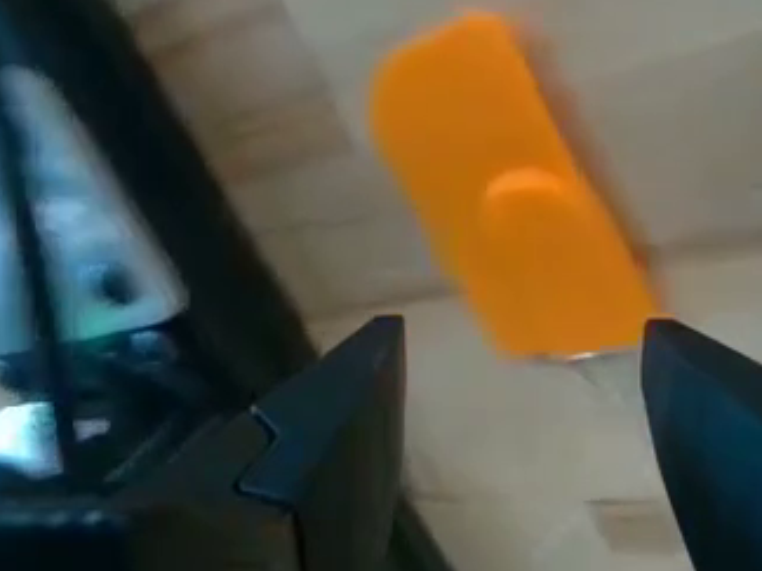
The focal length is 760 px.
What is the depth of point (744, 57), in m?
0.102
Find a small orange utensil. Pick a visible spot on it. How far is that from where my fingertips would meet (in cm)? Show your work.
Where the fingertips would meet: pixel (526, 349), depth ≈ 11.0 cm
Small orange utensil: pixel (506, 245), depth ≈ 12.5 cm
Ahead = object depth − fingertip depth = 12.5 − 11.0 = 1.5 cm
Right of the fingertips ≈ -0.2 cm
Down from the fingertips ≈ -1.4 cm
Total distance = √(ahead² + right² + down²) = √(1.5² + (-0.2)² + (-1.4)²) = 2.1 cm
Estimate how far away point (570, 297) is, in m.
0.127
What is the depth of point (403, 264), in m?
0.143
